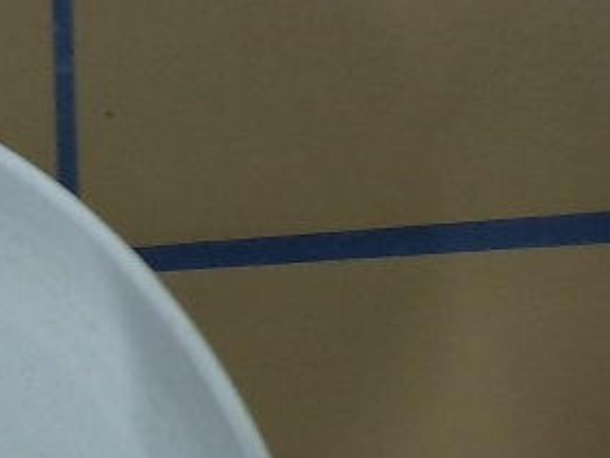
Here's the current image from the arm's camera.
Estimate the distance between the camera and the surface at x=563, y=437. Report lengths in cm. Number only.
31.9

What's the camera's distance to the surface at x=294, y=105 (cm)? Number only.
35.8

I'd like the distance from the camera to the surface at x=415, y=237. Report lengths in cm. Number only.
34.0

Guess how far the surface at x=437, y=376 is from the lens. Report lengths in cm. Number only.
33.6

Say the depth of the surface at x=413, y=77. Report lengths in cm. Number only.
34.3

What depth would a depth sensor at the camera report for the surface at x=235, y=380 (cm)? Number only.
36.3

Say the depth of the surface at x=248, y=252. Report lengths in cm. Number only.
36.2

